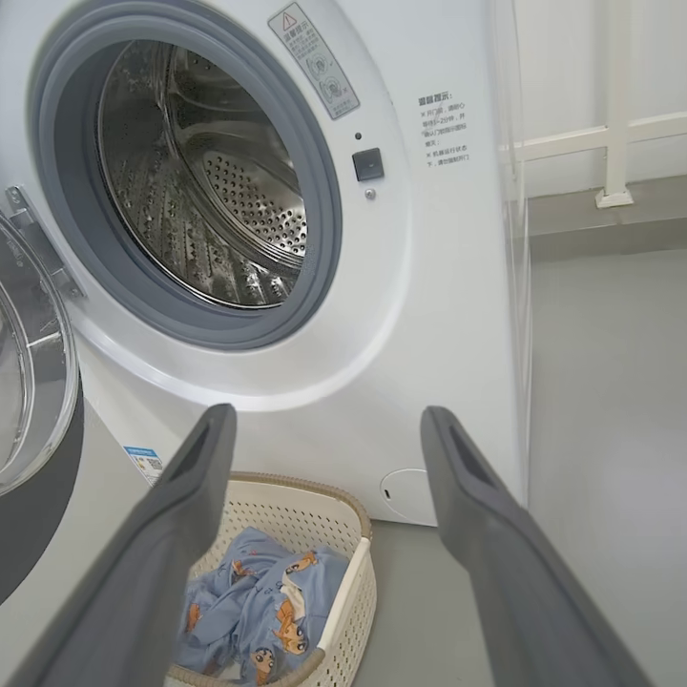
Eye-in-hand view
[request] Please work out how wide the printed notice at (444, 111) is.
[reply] 2.9 centimetres
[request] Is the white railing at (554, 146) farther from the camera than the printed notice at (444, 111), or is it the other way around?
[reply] The white railing
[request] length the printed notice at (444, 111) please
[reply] 4.6 centimetres
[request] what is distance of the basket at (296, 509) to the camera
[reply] 56.0 centimetres
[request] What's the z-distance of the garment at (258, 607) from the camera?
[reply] 47.8 centimetres
